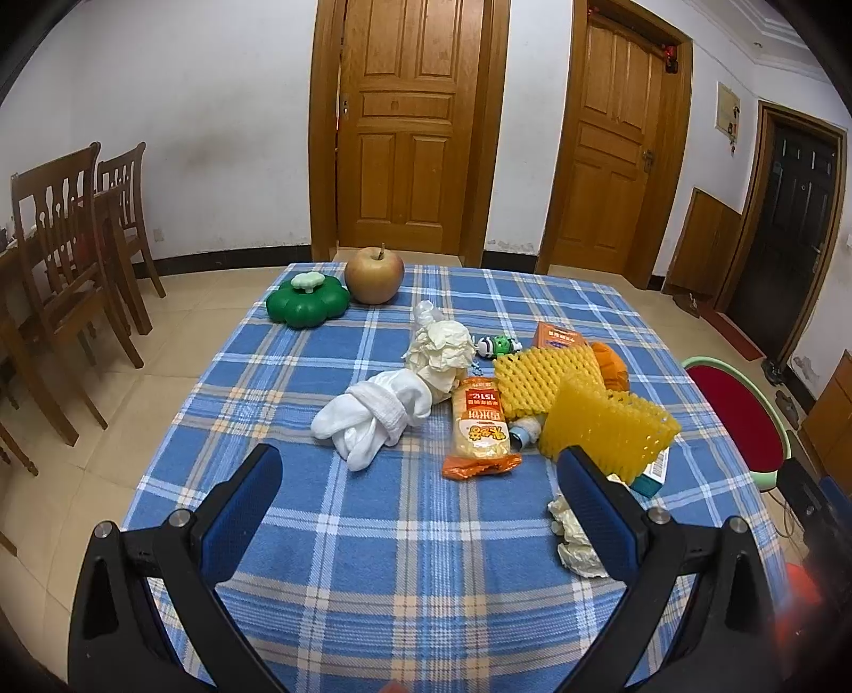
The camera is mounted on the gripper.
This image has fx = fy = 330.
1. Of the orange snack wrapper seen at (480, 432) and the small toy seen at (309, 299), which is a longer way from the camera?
The small toy
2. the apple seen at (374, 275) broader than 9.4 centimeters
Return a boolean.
False
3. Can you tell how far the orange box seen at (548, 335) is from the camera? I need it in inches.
Around 10.8 inches
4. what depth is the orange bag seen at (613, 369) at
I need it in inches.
Around 8.9 inches
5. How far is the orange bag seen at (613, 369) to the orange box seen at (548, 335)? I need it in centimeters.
Around 6.7 centimeters
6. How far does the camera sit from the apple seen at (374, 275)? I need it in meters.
Around 0.352 meters
